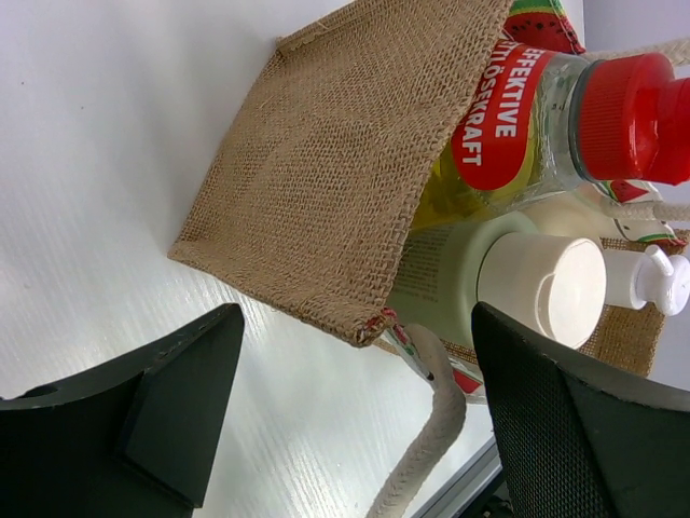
So how far away from us is the canvas bag at pixel <323, 183> in this picture?
14.3 centimeters
Estimate the distance from the camera to the surface at <46, 452>.
5.8 centimeters
Find the distance between the surface at <2, 242> and the camera.
17.3 centimeters
The surface at <297, 21> is how far from the camera?
23.8 centimeters
depth of the surface at <500, 411>
11.9 centimeters
How far into the scene is the surface at <378, 141>, counting from the camera?
13.2 centimeters
What is the true 3D distance from the canvas bag at pixel <323, 183> to the surface at <500, 411>?
8.9 centimeters
Verify: the surface at <264, 407> has smaller depth from the camera than the surface at <518, 15>. True or false?
false
